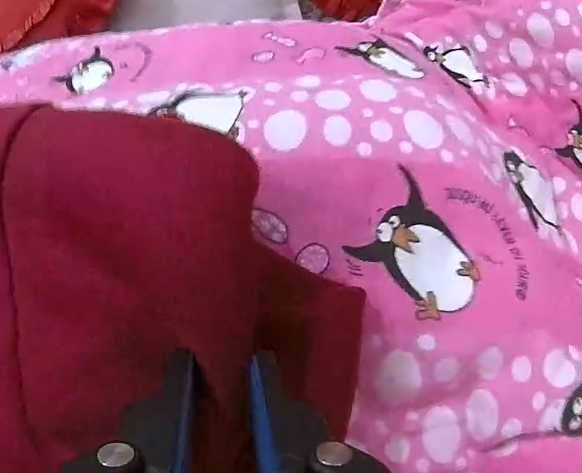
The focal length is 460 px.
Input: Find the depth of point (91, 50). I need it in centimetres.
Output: It's about 29.4 centimetres away.
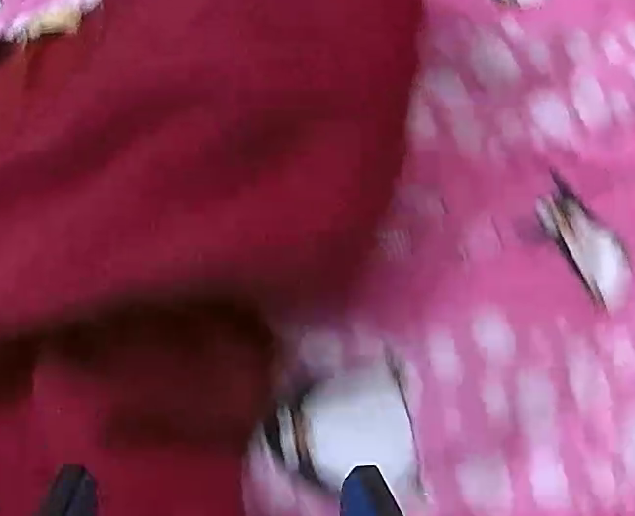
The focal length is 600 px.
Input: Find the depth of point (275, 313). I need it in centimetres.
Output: It's about 20.8 centimetres away.
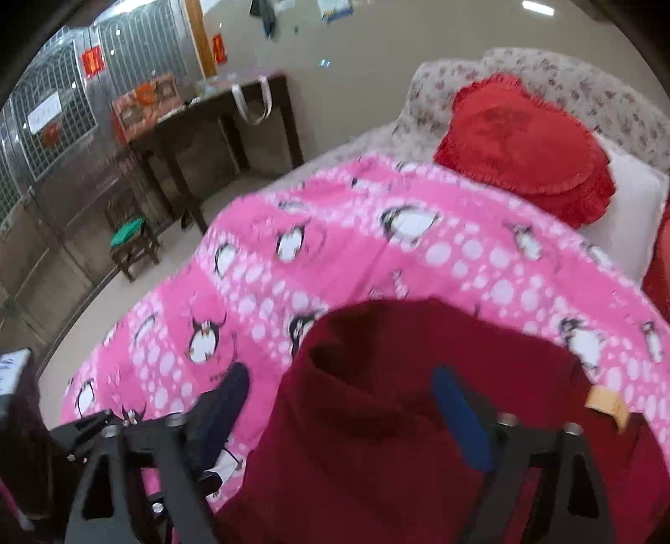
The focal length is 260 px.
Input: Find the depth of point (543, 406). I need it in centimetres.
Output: It's about 11.0 centimetres away.
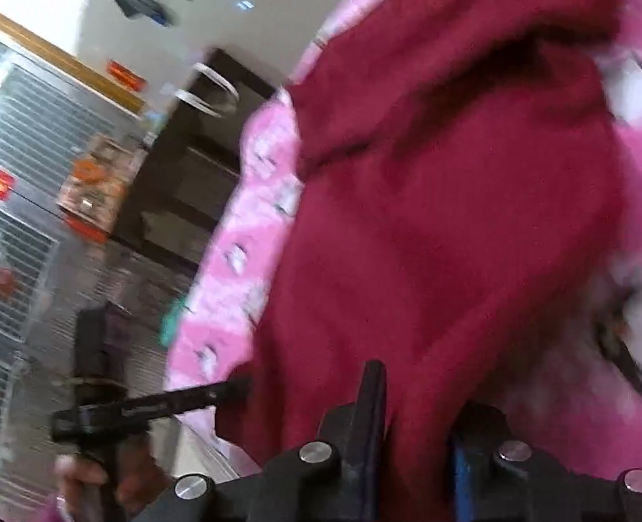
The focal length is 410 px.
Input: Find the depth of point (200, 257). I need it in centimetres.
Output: It's about 246.3 centimetres away.
